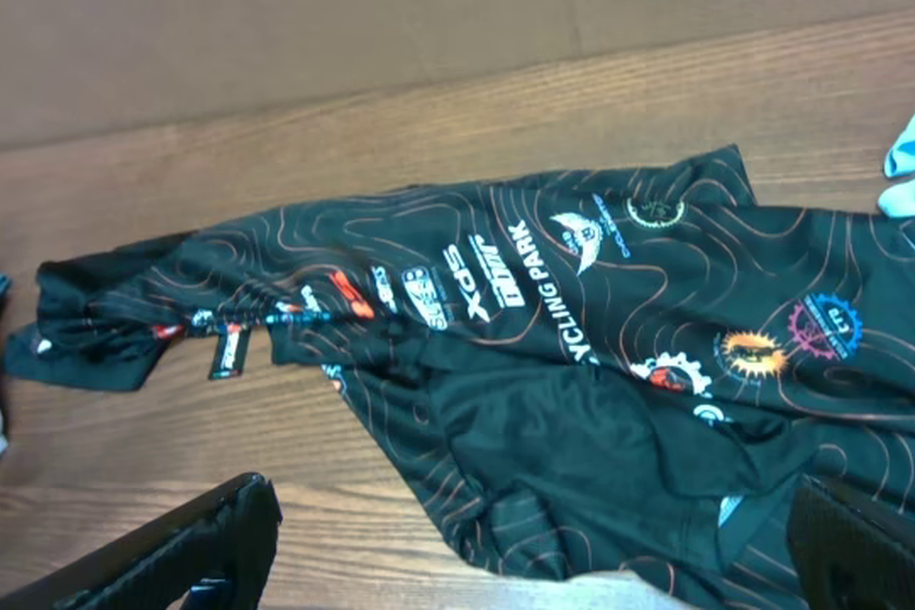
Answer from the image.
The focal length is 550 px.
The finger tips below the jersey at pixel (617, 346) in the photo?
Yes.
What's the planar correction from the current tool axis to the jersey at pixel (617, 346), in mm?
Move 55 mm to the right and 106 mm down.
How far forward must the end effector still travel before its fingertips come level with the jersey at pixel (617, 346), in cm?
24.8 cm from the fingertips.
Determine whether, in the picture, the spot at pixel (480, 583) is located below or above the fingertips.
In the picture, the spot at pixel (480, 583) is below the fingertips.
